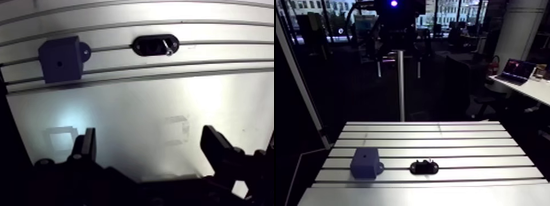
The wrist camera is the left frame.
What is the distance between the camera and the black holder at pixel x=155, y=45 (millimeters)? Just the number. 466
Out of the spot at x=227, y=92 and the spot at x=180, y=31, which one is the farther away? spot at x=227, y=92
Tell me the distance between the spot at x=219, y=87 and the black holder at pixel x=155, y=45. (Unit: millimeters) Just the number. 206
